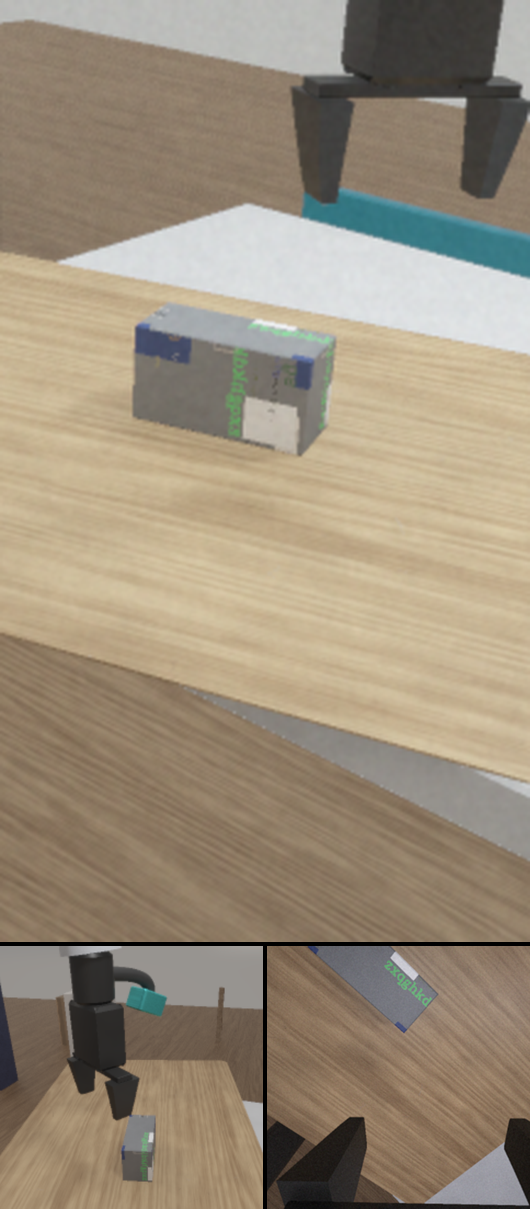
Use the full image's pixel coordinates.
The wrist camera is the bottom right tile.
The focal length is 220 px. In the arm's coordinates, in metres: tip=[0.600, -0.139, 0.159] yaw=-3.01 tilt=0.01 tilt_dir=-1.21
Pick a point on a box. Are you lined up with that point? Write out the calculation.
Box: at (380, 980)
Going straight down, the gripper lands at: (424, 1054)
Offset right in the picture ≈ -0.035 m
Offset up in the picture ≈ 0.070 m
Picture right, in the arm's axes = (cos(yaw), sin(yaw)) = (cos(-3.01), sin(-3.01)) = (-0.991, -0.131)
Picture up, in the arm's axes = (-sin(yaw), cos(yaw)) = (0.131, -0.991)
Move = offset right × picture right + offset up × picture up = -0.035 × (-0.991, -0.131) + 0.070 × (0.131, -0.991) = (0.044, -0.065) m
Goal = tip + move = (0.600, -0.139) + (0.044, -0.065) = (0.644, -0.204) m
Distance to move = √(0.044² + (-0.065)²) = 0.078 m
Lined up (within 0.02 m)? 0.078 ≥ 0.02, so no
